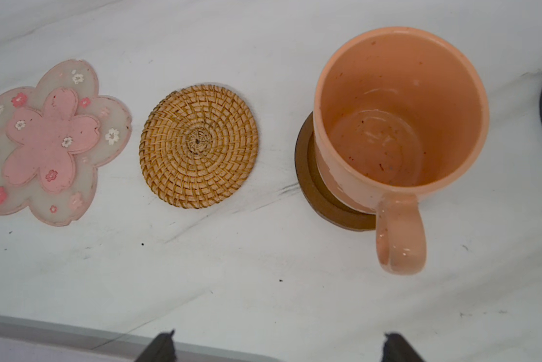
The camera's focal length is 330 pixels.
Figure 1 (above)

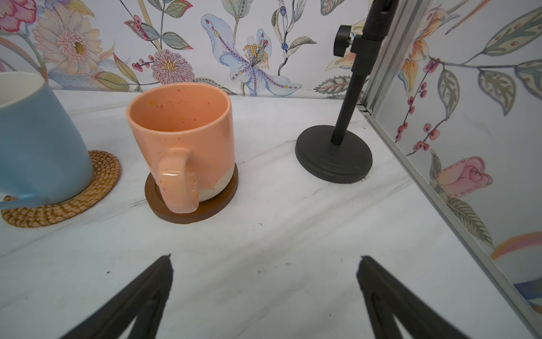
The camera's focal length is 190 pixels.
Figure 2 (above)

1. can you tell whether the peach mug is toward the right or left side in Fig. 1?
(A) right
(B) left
A
